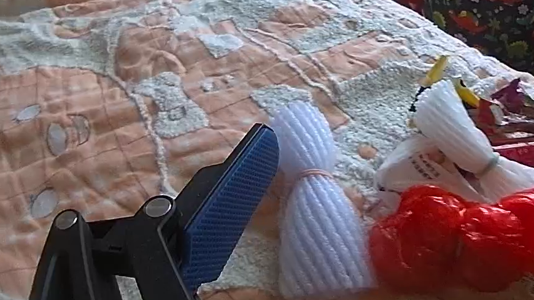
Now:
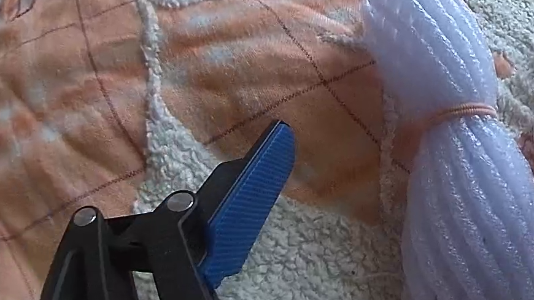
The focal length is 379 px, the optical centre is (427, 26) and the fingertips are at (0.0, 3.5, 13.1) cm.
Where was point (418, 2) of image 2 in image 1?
[286, 120]
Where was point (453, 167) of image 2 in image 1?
[299, 204]
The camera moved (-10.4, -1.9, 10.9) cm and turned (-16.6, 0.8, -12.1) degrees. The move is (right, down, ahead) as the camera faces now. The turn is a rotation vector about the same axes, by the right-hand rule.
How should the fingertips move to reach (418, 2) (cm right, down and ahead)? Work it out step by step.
In image 1: (286, 120)
Lens distortion: too large to triangulate
Depth by eye ≈ 14.6 cm
Right of the camera = (x - centre x) · depth / focal length = (418 - 427) · 14.6 / 379 = -0.3 cm
Down from the camera = (y - centre y) · depth / focal length = (2 - 26) · 14.6 / 379 = -0.9 cm
From the fingertips = (right, down, depth) - fingertips = (-0.3, -0.9, 14.6) - (0.0, 3.5, 13.1) = (-0.3, -4.4, 1.5) cm
Between the fingers? no
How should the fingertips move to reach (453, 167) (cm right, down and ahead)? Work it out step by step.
In image 1: (299, 204)
Lens distortion: too large to triangulate
Depth by eye ≈ 11.2 cm
Right of the camera ≈ 0.8 cm
Down from the camera ≈ 4.4 cm
From the fingertips = (right, down, depth) - fingertips = (0.8, 4.4, 11.2) - (0.0, 3.5, 13.1) = (0.8, 0.9, -1.9) cm
Between the fingers? yes
